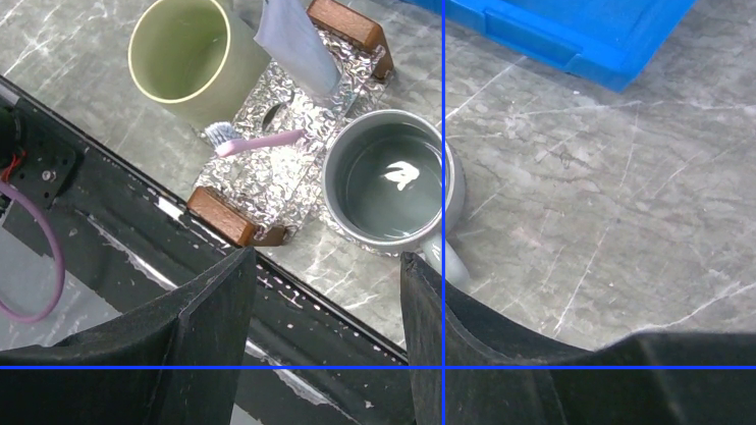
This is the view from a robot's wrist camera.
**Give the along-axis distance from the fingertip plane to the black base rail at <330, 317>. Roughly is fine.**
9 cm

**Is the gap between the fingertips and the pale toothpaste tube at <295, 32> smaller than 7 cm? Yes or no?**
No

